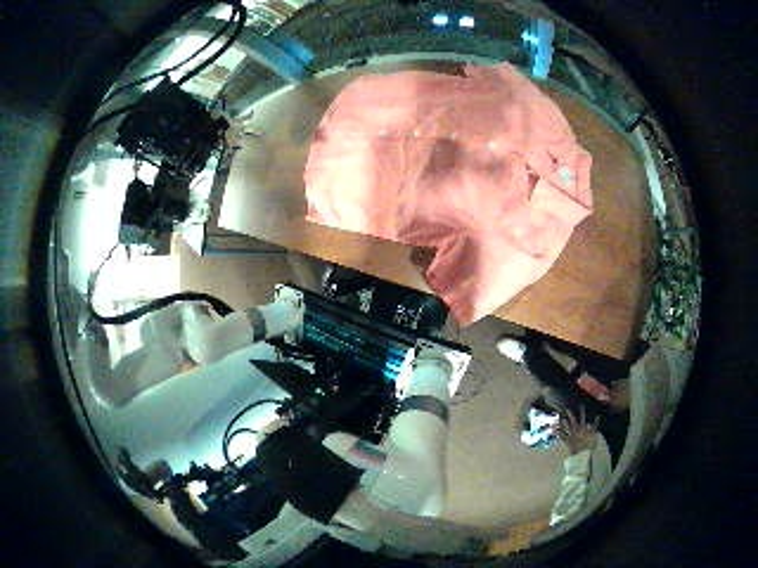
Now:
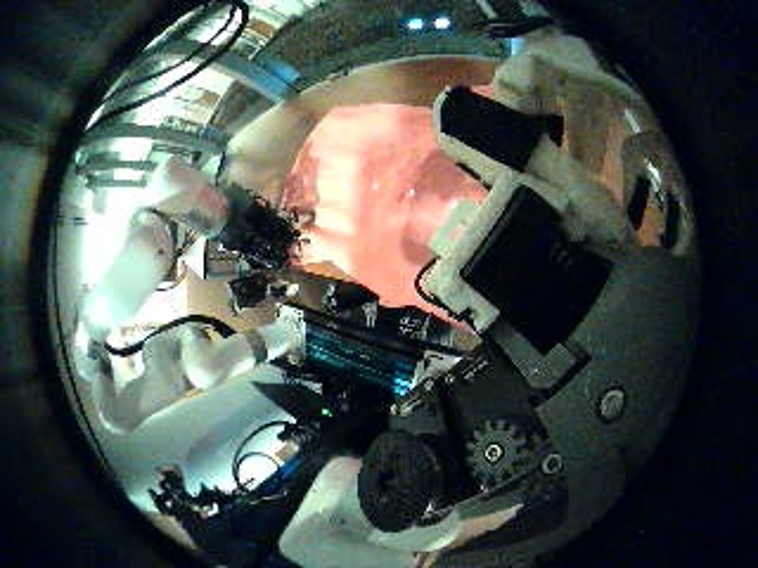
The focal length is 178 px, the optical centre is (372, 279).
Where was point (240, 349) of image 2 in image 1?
[240, 327]
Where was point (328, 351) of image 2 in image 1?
[324, 333]
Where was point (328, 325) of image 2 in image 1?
[326, 308]
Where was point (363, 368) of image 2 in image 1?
[358, 351]
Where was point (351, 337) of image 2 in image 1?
[348, 321]
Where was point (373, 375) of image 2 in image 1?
[366, 358]
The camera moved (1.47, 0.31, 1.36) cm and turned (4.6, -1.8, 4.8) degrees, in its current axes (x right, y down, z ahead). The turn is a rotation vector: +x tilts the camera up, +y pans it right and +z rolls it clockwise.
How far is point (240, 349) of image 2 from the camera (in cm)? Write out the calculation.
In image 1: (240, 327)
Lens distortion: too large to triangulate
Estimated depth: about 34.1 cm
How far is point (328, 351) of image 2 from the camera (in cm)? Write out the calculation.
In image 1: (324, 333)
Lens distortion: small
Without the rotation = (324, 333) rotated by (-4.6, 1.8, -4.8) degrees = (334, 352)
Parallax in x = 334 - 328 = 6 px, too small to triangulate
Estimated depth: about 47.0 cm
